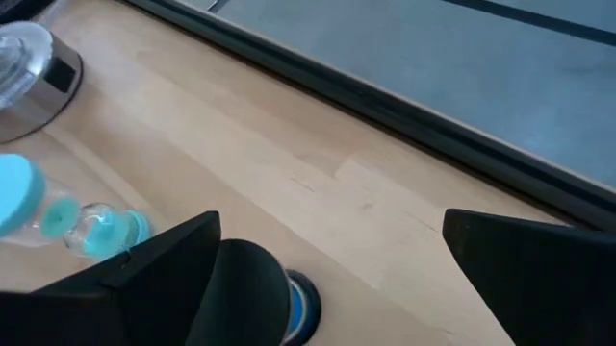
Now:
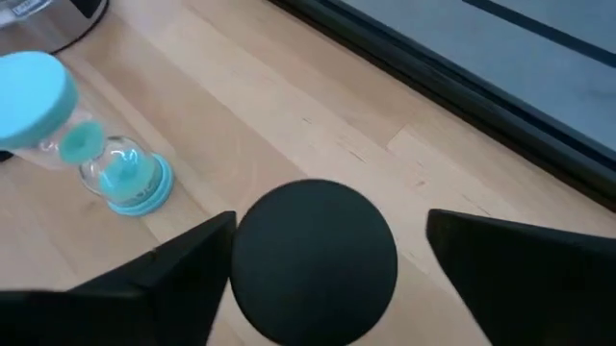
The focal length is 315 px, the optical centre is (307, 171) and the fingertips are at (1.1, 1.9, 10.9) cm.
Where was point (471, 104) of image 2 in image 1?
[406, 129]
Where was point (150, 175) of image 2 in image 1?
[126, 232]
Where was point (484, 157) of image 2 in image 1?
[423, 174]
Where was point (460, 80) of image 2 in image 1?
[394, 108]
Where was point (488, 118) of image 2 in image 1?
[422, 139]
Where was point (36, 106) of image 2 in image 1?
[13, 199]
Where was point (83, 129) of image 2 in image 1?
[58, 206]
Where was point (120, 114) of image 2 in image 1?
[101, 179]
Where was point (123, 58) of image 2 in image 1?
[99, 125]
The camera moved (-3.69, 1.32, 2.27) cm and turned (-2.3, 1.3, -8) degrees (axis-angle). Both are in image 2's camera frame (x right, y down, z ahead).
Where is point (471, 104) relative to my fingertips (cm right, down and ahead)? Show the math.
Same point in image 1: (406, 129)
Lens distortion: small
With the camera's turn undone = (406, 129) rotated by (2.3, -1.3, 8) degrees = (404, 130)
Parallax in x = 404 - 471 = -67 px
Pixels from centre = 404 - 307 = 97 px
Depth = (focal length × move right - pixels from centre × move ahead) / parallax = (315 × (-3.69) - 97 × 2.27) / (-67) = (-1162.35 - 220.19) / (-67) = -1382.54 / (-67) = 20.6 cm
Right of the camera = (x - centre x) × depth / focal length = (471 - 307) × 20.6 / 315 = 10.7 cm
Down from the camera = (y - centre y) × depth / focal length = (104 - 171) × 20.6 / 315 = -4.4 cm
From the fingertips = (right, down, depth) - fingertips = (10.7, -4.4, 20.6) - (1.1, 1.9, 10.9) = (9.6, -6.3, 9.7) cm
Between the fingers? no
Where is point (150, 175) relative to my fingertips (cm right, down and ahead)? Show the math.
Same point in image 1: (126, 232)
Lens distortion: small
With the camera's turn undone = (126, 232) rotated by (2.3, -1.3, 8) degrees = (111, 193)
Parallax in x = 111 - 150 = -39 px
Pixels from centre = 111 - 307 = -196 px
Depth = (focal length × move right - pixels from centre × move ahead) / parallax = (315 × (-3.69) - (-196) × 2.27) / (-39) = (-1162.35 - (-444.92)) / (-39) = -717.43 / (-39) = 18.4 cm
Right of the camera = (x - centre x) × depth / focal length = (150 - 307) × 18.4 / 315 = -9.2 cm
Down from the camera = (y - centre y) × depth / focal length = (175 - 171) × 18.4 / 315 = 0.2 cm
From the fingertips = (right, down, depth) - fingertips = (-9.2, 0.2, 18.4) - (1.1, 1.9, 10.9) = (-10.3, -1.7, 7.5) cm
Between the fingers? no
